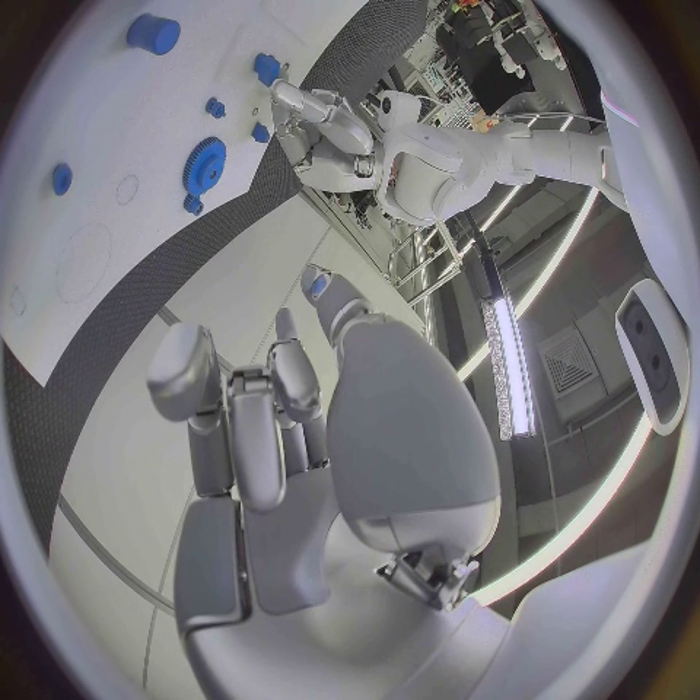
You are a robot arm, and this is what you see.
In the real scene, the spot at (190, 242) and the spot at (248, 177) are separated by 14.6 centimeters, point to point.
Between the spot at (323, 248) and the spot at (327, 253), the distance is 4.1 centimeters.
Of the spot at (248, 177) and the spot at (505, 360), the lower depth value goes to the spot at (248, 177).
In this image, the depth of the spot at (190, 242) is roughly 27.0 centimeters.
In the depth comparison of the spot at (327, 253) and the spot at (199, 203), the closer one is the spot at (199, 203).
